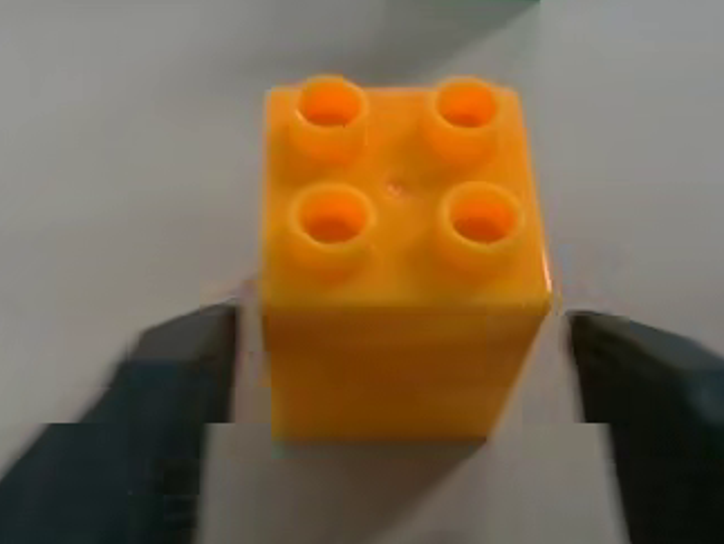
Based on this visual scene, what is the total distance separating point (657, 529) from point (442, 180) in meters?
0.04

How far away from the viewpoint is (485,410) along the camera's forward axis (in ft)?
0.38

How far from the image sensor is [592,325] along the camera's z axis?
0.347 feet

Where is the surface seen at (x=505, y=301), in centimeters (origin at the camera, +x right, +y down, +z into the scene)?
(1.6, 0.3, 9.7)

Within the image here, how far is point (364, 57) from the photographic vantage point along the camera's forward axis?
17.1 centimetres

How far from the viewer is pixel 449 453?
0.399 ft

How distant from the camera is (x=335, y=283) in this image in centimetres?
9.8

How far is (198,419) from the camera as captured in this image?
3.57 inches

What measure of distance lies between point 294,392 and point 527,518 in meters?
0.04

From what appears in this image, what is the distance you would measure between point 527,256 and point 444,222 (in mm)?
11

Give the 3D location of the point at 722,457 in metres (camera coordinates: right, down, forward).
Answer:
(0.030, 0.015, 0.073)

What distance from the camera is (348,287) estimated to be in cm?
9.7

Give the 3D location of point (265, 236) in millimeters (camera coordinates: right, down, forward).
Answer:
(-11, -4, 102)

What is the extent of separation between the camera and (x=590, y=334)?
10.6cm

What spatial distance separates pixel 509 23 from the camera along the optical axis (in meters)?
0.17
